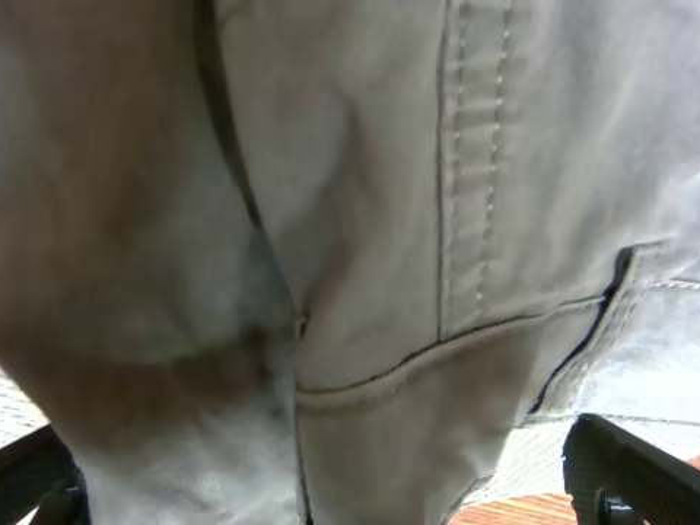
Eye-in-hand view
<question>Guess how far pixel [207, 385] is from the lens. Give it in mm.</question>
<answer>~89 mm</answer>
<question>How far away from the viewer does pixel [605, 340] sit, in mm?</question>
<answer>~111 mm</answer>
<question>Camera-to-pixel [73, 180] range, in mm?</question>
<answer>~73 mm</answer>
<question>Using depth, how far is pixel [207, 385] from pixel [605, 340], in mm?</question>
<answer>~90 mm</answer>
